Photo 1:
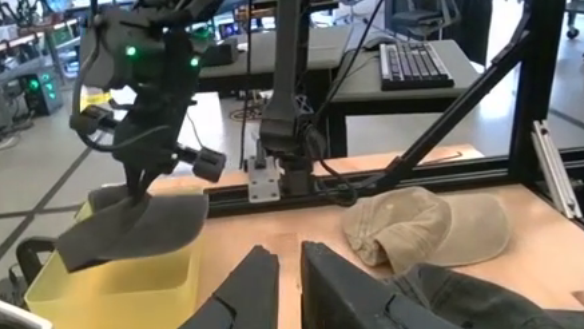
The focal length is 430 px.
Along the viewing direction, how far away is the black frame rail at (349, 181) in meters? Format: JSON {"answer_m": 0.757}
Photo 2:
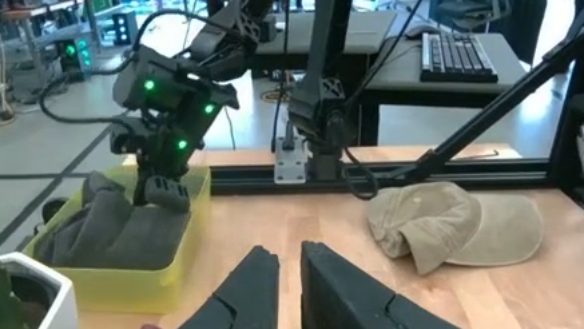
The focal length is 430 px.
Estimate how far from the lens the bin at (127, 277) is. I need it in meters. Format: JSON {"answer_m": 0.442}
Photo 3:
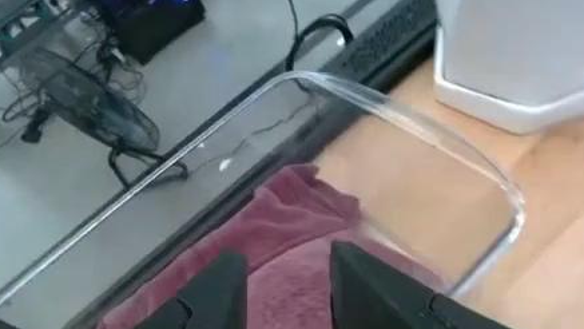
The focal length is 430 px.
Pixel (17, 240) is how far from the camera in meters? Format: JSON {"answer_m": 1.605}
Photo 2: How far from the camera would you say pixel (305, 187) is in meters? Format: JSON {"answer_m": 0.717}
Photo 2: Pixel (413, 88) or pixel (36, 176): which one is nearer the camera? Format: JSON {"answer": "pixel (413, 88)"}
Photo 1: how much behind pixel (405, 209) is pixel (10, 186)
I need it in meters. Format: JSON {"answer_m": 2.276}
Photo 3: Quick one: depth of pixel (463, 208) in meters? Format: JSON {"answer_m": 0.294}
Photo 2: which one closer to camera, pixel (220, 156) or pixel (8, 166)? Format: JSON {"answer": "pixel (220, 156)"}
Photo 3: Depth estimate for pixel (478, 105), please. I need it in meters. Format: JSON {"answer_m": 0.320}
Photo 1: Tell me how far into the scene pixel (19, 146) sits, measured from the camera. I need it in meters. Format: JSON {"answer_m": 3.654}
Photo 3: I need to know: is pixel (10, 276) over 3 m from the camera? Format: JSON {"answer": false}
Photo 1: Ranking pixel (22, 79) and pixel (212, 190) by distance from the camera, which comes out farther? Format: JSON {"answer": "pixel (22, 79)"}
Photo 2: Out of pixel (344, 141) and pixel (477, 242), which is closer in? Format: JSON {"answer": "pixel (477, 242)"}
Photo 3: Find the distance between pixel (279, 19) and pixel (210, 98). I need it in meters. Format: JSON {"answer_m": 0.553}
